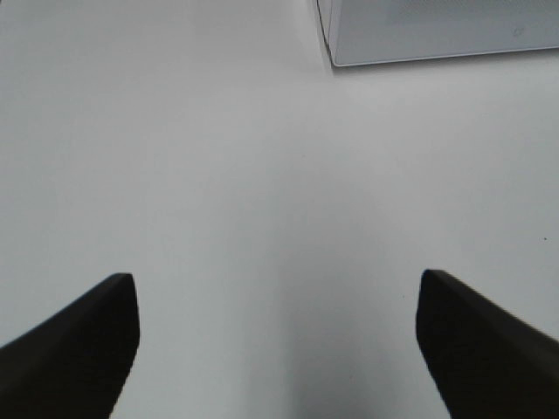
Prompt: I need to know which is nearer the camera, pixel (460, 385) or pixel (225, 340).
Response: pixel (460, 385)

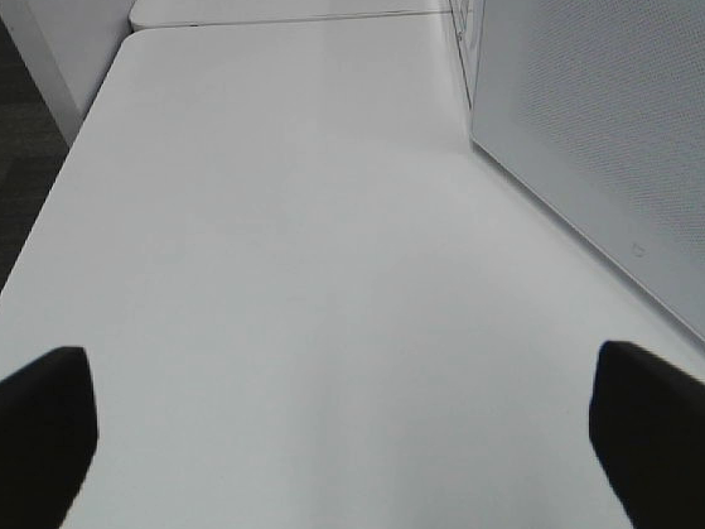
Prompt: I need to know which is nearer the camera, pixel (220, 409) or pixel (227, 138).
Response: pixel (220, 409)

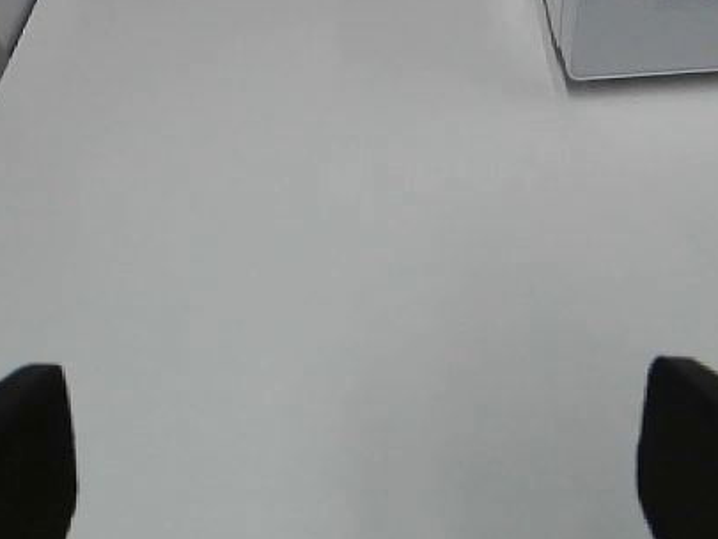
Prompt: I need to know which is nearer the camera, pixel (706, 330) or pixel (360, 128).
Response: pixel (706, 330)

